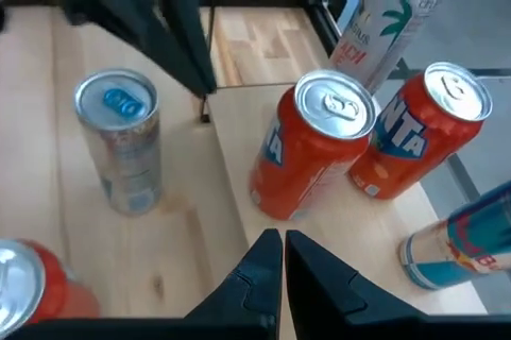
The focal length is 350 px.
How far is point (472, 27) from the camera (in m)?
2.224
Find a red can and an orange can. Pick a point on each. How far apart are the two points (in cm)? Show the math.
Red can: pixel (0, 286), depth ≈ 17.0 cm
Orange can: pixel (437, 111), depth ≈ 23.7 cm
Offset across the image ≈ 27.2 cm
Depth offset = 23.7 − 17.0 = 6.7 cm
Straight-line distance = √(offset across the image² + depth offset²) = √(27.2² + 6.7²) = 28.0 cm
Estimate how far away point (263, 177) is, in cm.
26.5
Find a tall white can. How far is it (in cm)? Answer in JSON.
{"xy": [388, 20], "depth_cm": 26.7}
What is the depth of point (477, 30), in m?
2.222
